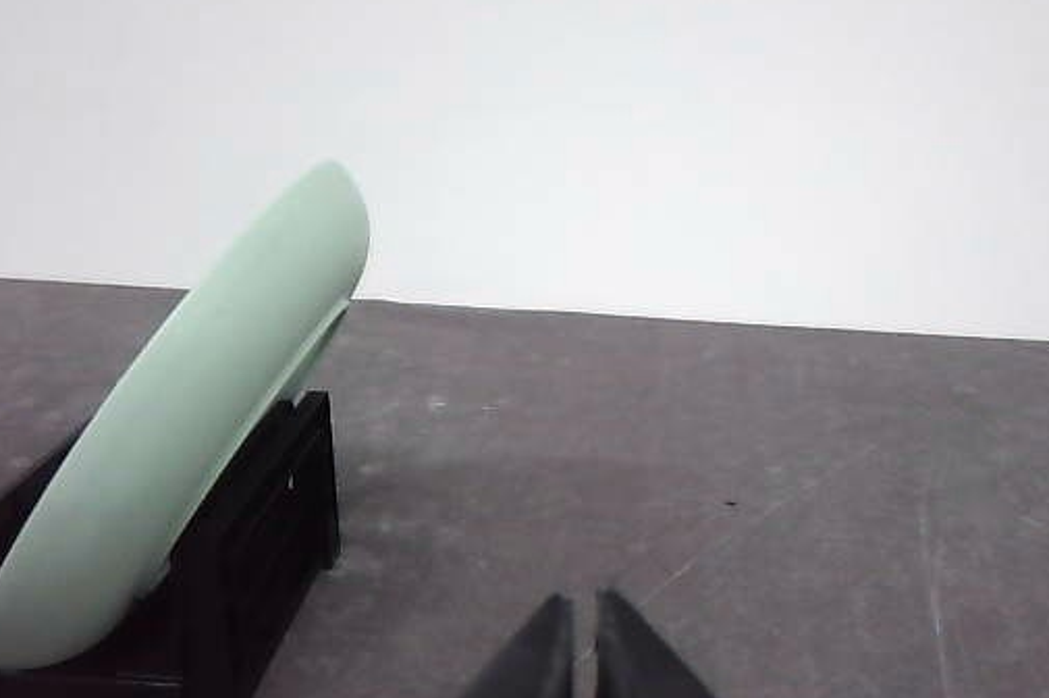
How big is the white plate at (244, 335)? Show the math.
Physical size ≈ 17.4 cm
Edges: (2, 667), (353, 186)
Apparent size = √((353 − 2)² + (667 − 186)²) = 595 px
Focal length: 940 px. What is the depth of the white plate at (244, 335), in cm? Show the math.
Depth = focal length × physical size ÷ apparent size = 940 × 17.4 ÷ 595 = 27.5 cm
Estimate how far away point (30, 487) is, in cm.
31.5
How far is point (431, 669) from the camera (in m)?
0.348
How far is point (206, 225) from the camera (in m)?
0.726
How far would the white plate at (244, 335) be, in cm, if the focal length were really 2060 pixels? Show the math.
Depth = focal length × physical size ÷ apparent size = 2060 × 17.4 ÷ 595 = 60.2 cm
